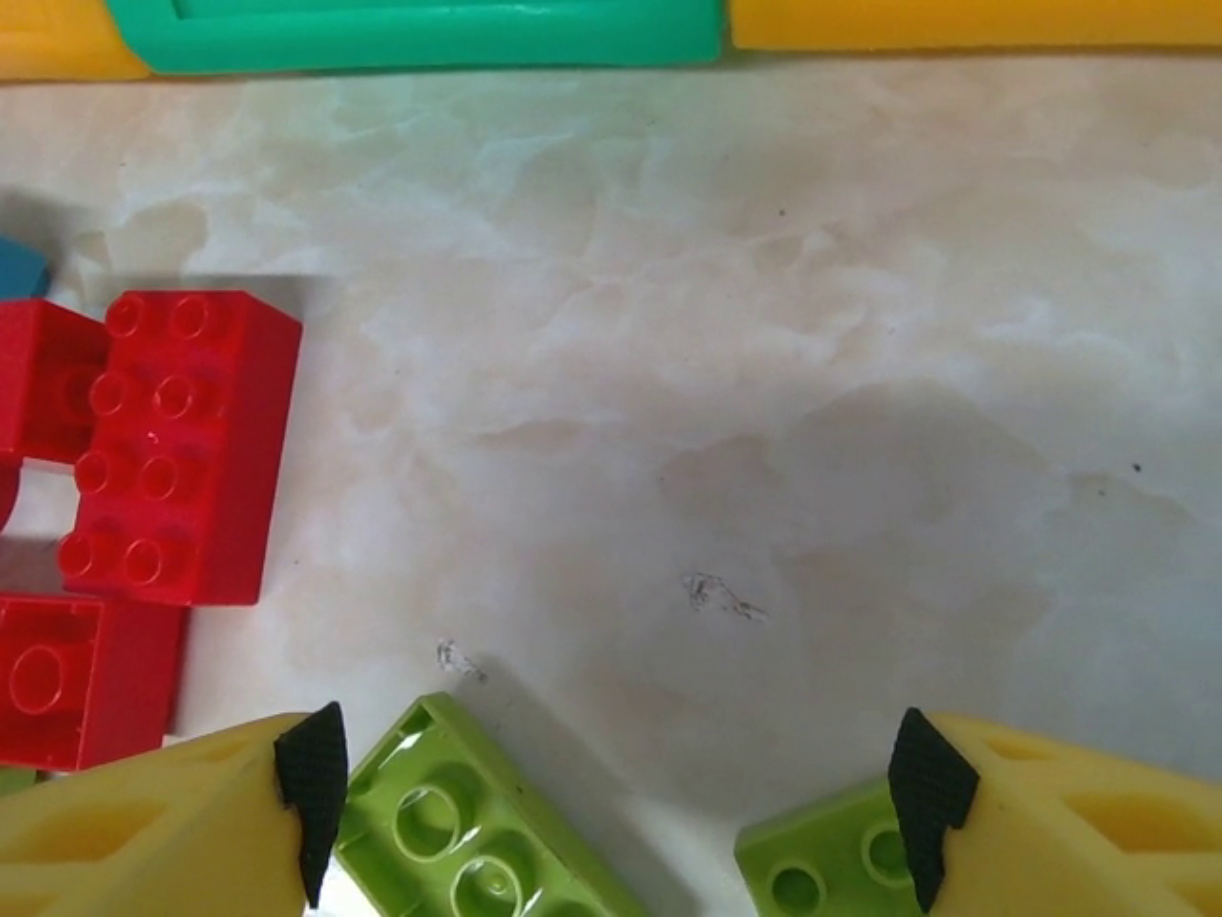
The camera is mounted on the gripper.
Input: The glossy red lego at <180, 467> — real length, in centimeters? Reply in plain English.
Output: The longest side of the glossy red lego at <180, 467> is approximately 6 cm.
